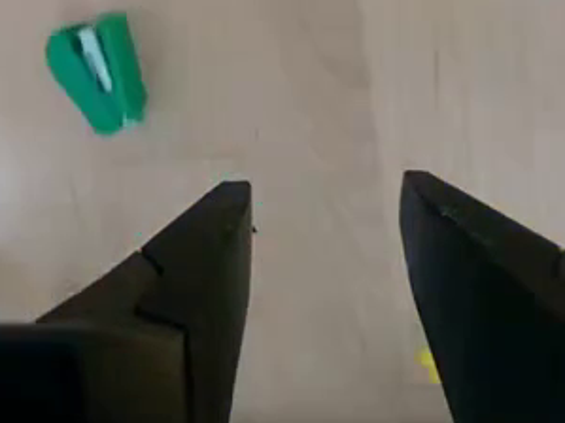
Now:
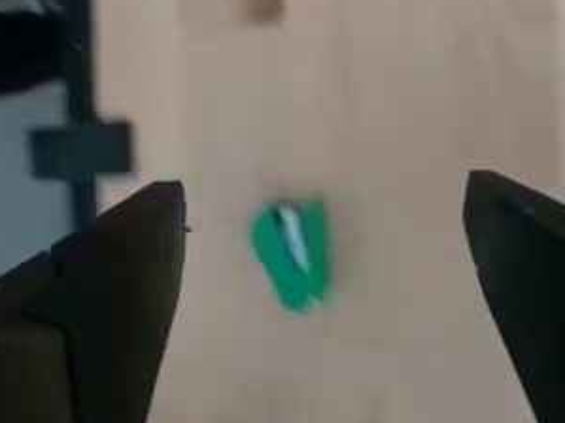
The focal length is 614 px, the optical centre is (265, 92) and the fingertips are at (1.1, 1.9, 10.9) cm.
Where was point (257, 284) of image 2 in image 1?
[66, 112]
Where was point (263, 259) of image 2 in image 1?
[65, 86]
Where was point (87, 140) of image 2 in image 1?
out of view
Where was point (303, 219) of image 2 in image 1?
[101, 39]
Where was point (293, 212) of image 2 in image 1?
[92, 32]
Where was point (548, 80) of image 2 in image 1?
out of view
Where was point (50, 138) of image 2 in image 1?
out of view
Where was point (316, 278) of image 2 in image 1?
[123, 99]
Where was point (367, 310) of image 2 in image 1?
[184, 123]
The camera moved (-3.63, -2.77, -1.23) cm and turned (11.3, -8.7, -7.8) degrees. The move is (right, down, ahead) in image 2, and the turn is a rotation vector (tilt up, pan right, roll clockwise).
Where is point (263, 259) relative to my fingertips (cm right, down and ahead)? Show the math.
Same point in image 1: (65, 86)
Lens distortion: small
Without the rotation = (65, 86) rotated by (-11.3, 8.7, 7.8) degrees = (156, 186)
Disparity in x = 156 − 263 = -107 px
Pixels from centre = 156 − 265 = -109 px
Depth = (focal length × move right − pixels from centre × move ahead) ÷ disparity = (614 × (-3.63) − (-109) × (-1.23)) ÷ (-107) = (-2228.82 − 134.07) ÷ (-107) = -2362.89 ÷ (-107) = 22.1 cm
Right of the camera = (x − centre x) × depth ÷ focal length = (263 − 265) × 22.1 ÷ 614 = -0.1 cm
Down from the camera = (y − centre y) × depth ÷ focal length = (259 − 92) × 22.1 ÷ 614 = 6.0 cm
Offset = (right, down, depth) − fingertips = (-0.1, 6.0, 22.1) − (1.1, 1.9, 10.9) = (-1.2, 4.1, 11.2) cm
Between the fingers? no
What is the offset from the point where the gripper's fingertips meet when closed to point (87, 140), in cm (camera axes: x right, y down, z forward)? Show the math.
Same point in image 1: out of view, so can't triangulate
Estimated depth ≈ 26.8 cm
Right of the camera = (x − centre x) × depth ÷ focal length = (87 − 265) × 26.8 ÷ 614 = -7.8 cm
Down from the camera = (y − centre y) × depth ÷ focal length = (140 − 92) × 26.8 ÷ 614 = 2.1 cm
Offset = (right, down, depth) − fingertips = (-7.8, 2.1, 26.8) − (1.1, 1.9, 10.9) = (-8.9, 0.2, 15.9) cm
Between the fingers? no
